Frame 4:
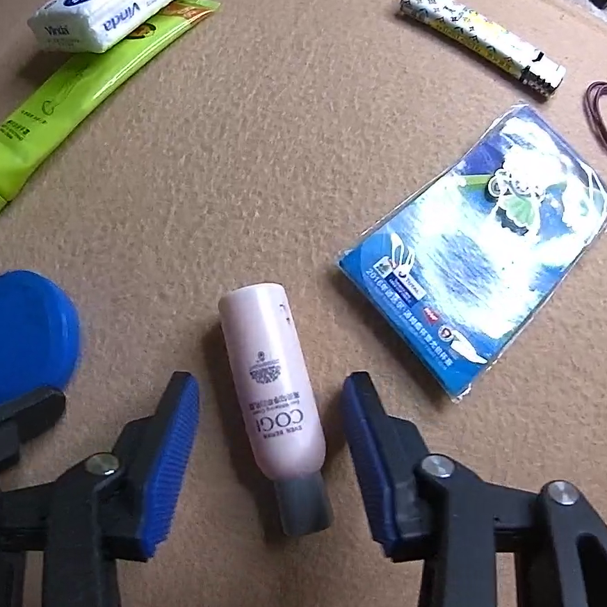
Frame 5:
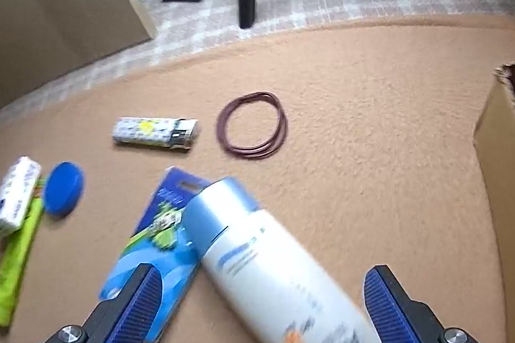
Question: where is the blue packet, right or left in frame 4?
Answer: right

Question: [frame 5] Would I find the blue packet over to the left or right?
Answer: left

